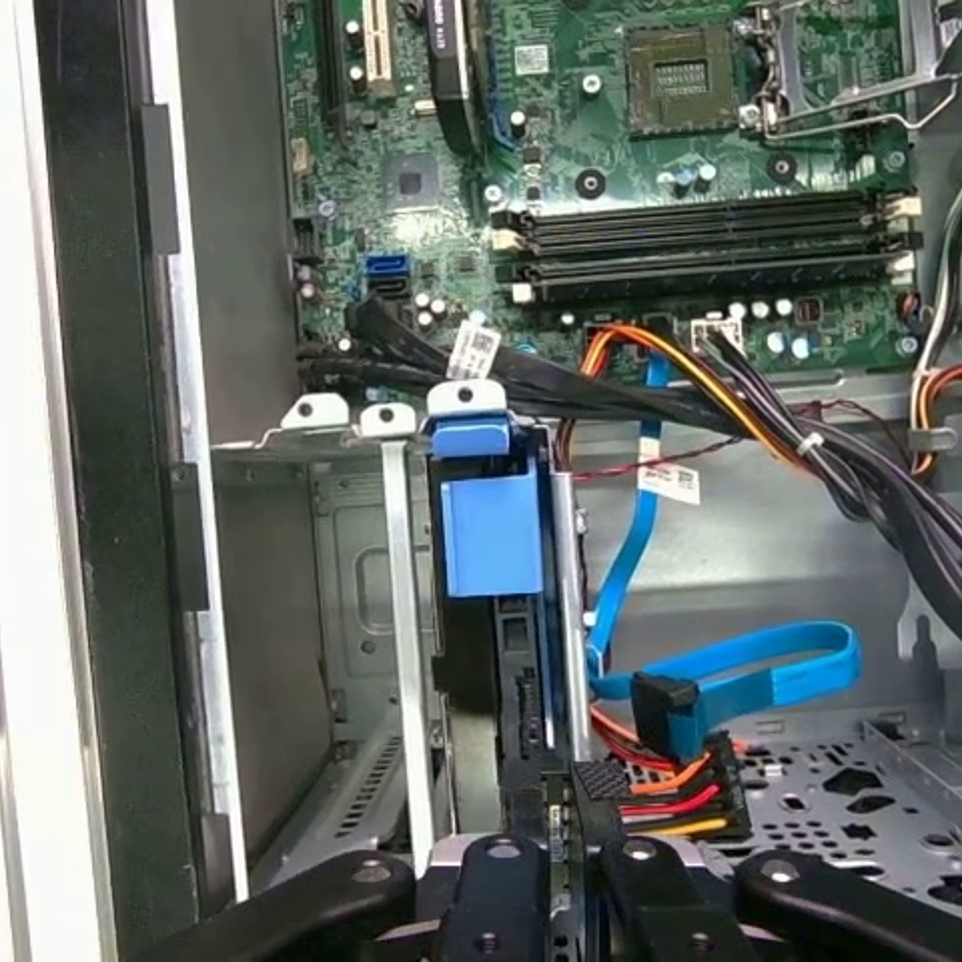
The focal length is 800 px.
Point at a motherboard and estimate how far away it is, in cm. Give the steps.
Position in the image: (548, 171)
Endpoints: (291, 186), (910, 186)
Size in pixels = 910 - 291 = 619 px
Real size ~ 24.5 cm
Distance from the camera = focal length * real size / size in pixels = 800 * 24.5 / 619 = 31.7 cm
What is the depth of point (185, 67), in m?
0.22
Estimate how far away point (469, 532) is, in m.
0.18
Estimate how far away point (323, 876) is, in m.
0.10
